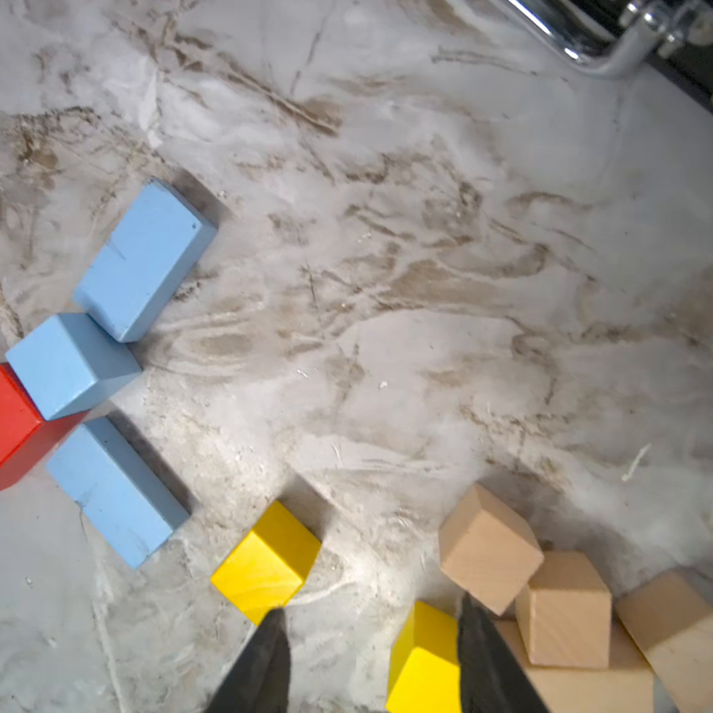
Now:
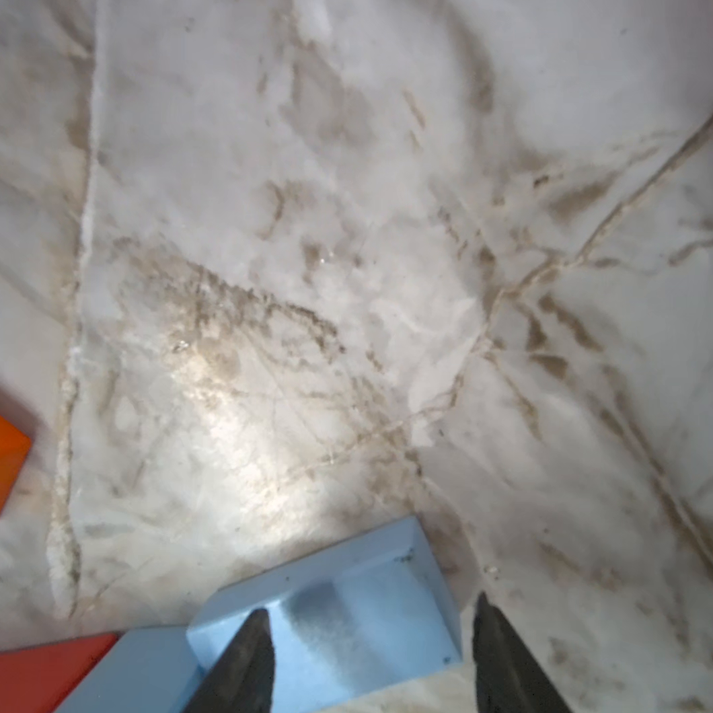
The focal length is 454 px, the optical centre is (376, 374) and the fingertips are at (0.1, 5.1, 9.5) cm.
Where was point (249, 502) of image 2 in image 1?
[91, 230]
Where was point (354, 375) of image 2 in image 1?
[110, 127]
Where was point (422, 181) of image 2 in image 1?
[99, 13]
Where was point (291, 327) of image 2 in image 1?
[71, 120]
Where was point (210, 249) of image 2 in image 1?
[19, 103]
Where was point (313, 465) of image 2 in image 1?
[112, 188]
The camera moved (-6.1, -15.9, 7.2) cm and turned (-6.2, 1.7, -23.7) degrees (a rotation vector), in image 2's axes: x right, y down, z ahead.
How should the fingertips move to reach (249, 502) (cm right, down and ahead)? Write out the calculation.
In image 1: (91, 230)
Lens distortion: small
Corrected for the turn = (91, 230) rotated by (6.2, -1.7, 23.7) degrees = (155, 57)
Parallax in y = 57 - 502 = -445 px
Pixels from centre = 57 - 374 = -317 px
Depth = (focal length × move down - pixels from centre × move ahead) / parallax = (454 × (-15.9) - (-317) × 7.2) / (-445) = (-7218.6 - (-2282.4)) / (-445) = -4936.2 / (-445) = 11.1 cm
Right of the camera ≈ -3.1 cm
Down from the camera ≈ 2.9 cm
From the fingertips = (right, down, depth) - fingertips = (-3.1, 2.9, 11.1) - (0.1, 5.1, 9.5) = (-3.2, -2.2, 1.6) cm
Would the fingertips close on that exact spot? no
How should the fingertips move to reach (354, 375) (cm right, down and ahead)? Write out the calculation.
In image 1: (110, 127)
Lens distortion: small
Corrected for the turn = (110, 127) rotated by (6.2, -1.7, 23.7) degrees = (214, -45)
Parallax in y = -45 - 375 = -420 px
Pixels from centre = -45 - 374 = -419 px
Depth = (focal length × move down - pixels from centre × move ahead) / parallax = (454 × (-15.9) - (-419) × 7.2) / (-420) = (-7218.6 - (-3016.8)) / (-420) = -4201.8 / (-420) = 10.0 cm
Right of the camera = (x - centre x) × depth / focal length = (354 - 376) × 10.0 / 454 = -0.5 cm
Down from the camera = (y - centre y) × depth / focal length = (375 - 374) × 10.0 / 454 = 0.0 cm
From the fingertips = (right, down, depth) - fingertips = (-0.5, 0.0, 10.0) - (0.1, 5.1, 9.5) = (-0.6, -5.1, 0.5) cm
Would the fingertips close on that exact spot? no
